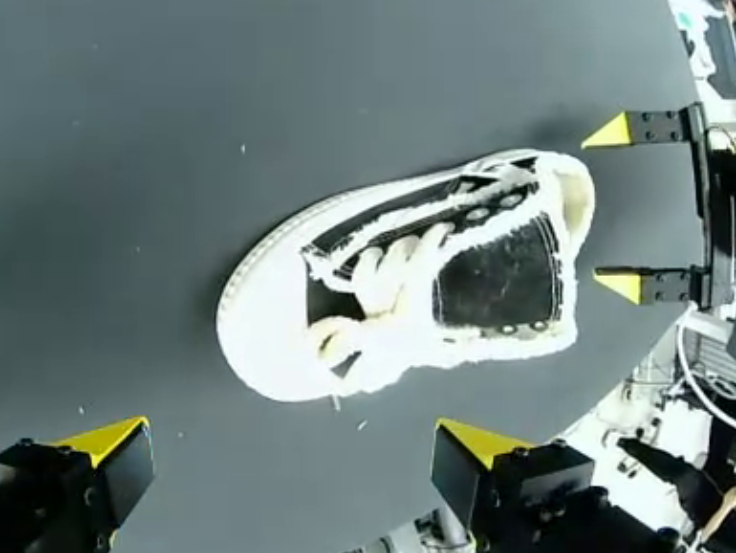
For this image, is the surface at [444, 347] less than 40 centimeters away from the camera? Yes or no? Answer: yes
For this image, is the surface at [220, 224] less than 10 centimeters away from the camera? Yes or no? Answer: no
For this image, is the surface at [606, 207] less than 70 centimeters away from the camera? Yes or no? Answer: yes
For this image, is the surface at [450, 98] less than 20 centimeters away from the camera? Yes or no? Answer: no
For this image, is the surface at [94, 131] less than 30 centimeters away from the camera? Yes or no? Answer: yes
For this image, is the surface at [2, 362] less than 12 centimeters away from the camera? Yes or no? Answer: no
